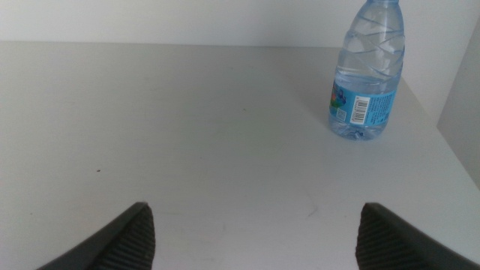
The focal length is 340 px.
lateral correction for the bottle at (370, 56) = right
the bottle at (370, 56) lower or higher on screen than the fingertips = higher
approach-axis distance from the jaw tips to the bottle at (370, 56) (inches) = 9.2
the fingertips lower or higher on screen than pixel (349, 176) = lower
